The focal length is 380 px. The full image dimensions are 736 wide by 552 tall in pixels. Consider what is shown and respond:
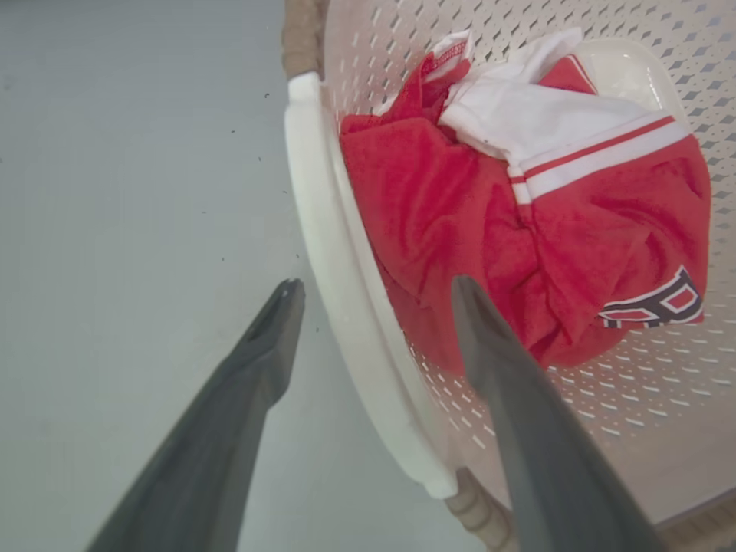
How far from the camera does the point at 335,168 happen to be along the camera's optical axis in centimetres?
11.2

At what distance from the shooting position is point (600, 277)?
18.6 cm

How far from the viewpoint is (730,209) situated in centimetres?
26.4

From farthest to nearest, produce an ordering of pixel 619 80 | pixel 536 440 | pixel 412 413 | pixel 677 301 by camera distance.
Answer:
pixel 619 80
pixel 677 301
pixel 412 413
pixel 536 440

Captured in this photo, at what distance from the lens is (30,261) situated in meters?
0.277

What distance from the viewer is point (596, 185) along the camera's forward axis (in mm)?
193

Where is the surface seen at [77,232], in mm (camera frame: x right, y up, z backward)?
(-209, 31, -276)

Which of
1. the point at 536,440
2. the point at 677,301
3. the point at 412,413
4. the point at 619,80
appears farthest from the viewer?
the point at 619,80

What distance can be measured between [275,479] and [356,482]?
6.0 centimetres

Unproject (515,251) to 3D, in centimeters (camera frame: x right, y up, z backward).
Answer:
(8.1, 1.3, -20.2)

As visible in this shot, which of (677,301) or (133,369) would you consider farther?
(133,369)

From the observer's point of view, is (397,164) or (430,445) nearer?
(430,445)

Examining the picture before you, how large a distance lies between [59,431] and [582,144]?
0.397m

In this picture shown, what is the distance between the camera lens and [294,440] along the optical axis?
0.279 meters

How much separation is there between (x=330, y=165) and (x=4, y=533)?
0.391 meters

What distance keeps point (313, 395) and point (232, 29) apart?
269 millimetres

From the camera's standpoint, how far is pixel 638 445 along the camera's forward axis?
0.162m

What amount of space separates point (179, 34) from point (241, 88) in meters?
0.059

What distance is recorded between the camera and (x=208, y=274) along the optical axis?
0.278 meters

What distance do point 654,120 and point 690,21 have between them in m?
0.103

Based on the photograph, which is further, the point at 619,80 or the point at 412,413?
the point at 619,80

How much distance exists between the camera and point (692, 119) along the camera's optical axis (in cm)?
26.8

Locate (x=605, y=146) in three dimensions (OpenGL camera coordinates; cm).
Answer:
(13.0, 7.1, -19.5)
